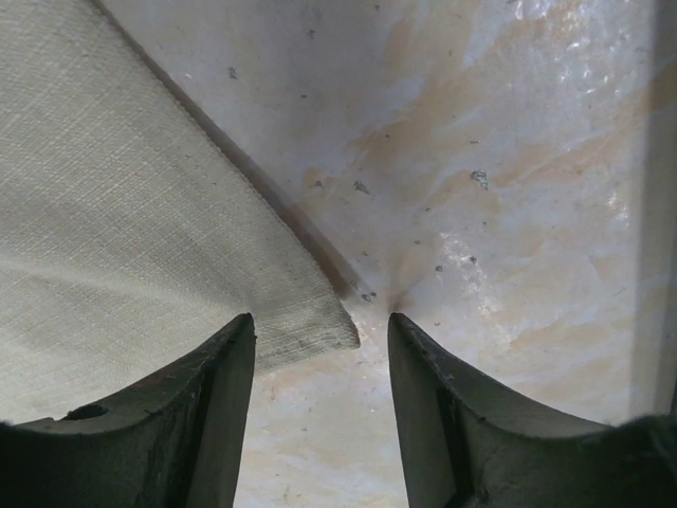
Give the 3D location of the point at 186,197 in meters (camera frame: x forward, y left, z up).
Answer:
(0.122, 0.041, 0.015)

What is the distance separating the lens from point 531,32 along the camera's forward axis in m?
0.09

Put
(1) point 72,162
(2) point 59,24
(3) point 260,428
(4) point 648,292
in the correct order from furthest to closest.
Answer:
(3) point 260,428 → (4) point 648,292 → (1) point 72,162 → (2) point 59,24

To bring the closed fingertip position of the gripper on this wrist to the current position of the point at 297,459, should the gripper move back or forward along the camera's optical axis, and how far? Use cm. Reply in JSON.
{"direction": "forward", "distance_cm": 7.9}

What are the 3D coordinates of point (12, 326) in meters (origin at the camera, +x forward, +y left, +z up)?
(0.164, 0.119, -0.026)

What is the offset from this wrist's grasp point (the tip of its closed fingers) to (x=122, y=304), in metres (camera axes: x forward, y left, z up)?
(0.004, 0.067, 0.005)

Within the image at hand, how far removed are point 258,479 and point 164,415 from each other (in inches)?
8.07

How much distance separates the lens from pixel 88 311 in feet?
0.51

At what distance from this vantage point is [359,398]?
18.7 centimetres

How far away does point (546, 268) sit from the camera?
13.5 centimetres

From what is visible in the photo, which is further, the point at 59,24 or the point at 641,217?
the point at 641,217

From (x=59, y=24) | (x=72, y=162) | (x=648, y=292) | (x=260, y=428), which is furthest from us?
(x=260, y=428)

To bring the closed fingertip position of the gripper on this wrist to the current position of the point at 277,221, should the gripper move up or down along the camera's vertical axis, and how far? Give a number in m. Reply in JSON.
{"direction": "up", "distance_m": 0.030}

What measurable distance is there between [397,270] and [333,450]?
122 millimetres

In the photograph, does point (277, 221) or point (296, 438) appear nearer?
point (277, 221)

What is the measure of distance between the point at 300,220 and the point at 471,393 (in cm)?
6.5

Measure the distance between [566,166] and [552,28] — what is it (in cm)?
3.4

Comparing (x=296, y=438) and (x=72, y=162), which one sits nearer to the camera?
(x=72, y=162)

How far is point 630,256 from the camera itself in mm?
130

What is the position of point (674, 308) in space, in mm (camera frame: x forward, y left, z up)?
(144, -106, -17)

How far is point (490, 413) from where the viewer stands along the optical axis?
7.2 centimetres

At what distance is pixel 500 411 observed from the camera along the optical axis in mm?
73

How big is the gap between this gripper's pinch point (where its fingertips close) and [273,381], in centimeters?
4.7

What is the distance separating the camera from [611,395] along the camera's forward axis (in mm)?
178

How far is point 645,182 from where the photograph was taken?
114mm

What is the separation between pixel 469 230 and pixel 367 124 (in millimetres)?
42
